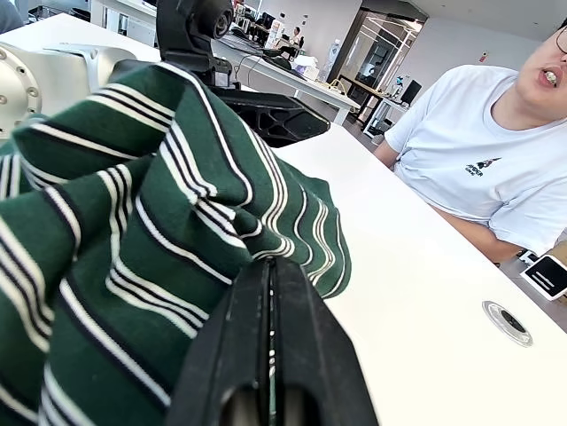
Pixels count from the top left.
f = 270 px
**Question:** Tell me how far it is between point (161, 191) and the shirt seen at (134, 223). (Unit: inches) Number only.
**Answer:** 0.5

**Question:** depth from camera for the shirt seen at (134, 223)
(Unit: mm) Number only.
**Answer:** 80

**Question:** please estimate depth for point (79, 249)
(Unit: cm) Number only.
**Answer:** 7.6

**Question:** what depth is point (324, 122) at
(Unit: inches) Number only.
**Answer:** 7.0

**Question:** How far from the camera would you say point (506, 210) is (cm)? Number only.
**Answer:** 64.3

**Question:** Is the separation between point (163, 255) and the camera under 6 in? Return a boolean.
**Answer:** true

